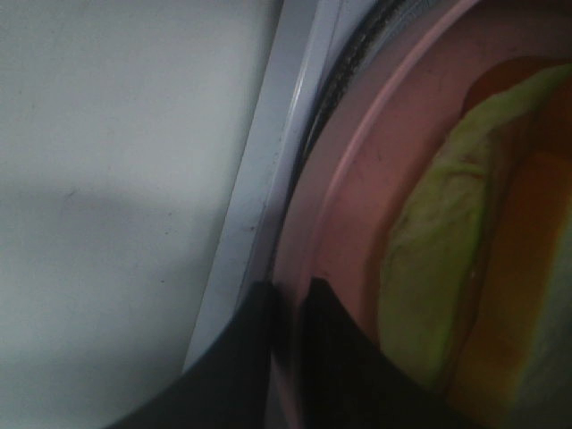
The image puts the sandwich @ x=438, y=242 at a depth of 14.1 centimeters.
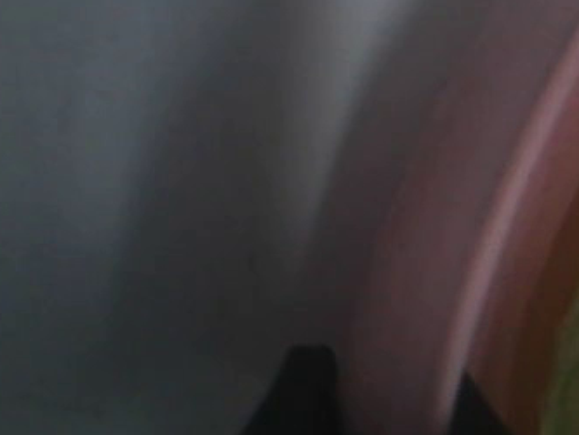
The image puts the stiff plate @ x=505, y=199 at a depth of 8.7 centimeters.
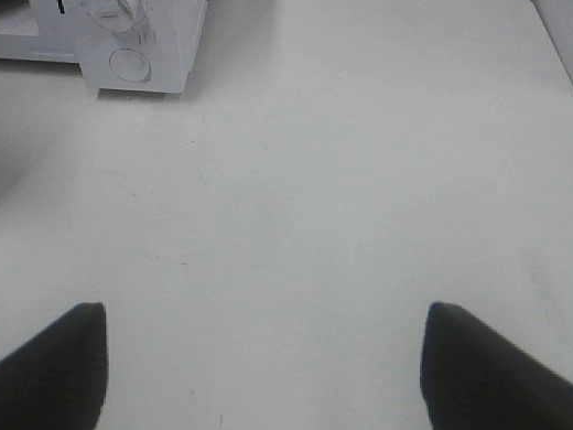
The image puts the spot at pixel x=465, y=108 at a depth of 55.1 centimeters.
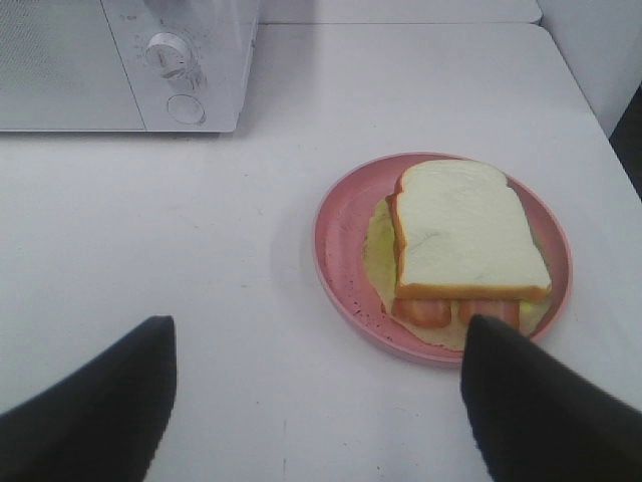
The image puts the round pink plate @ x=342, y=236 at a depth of 44.6 centimeters.
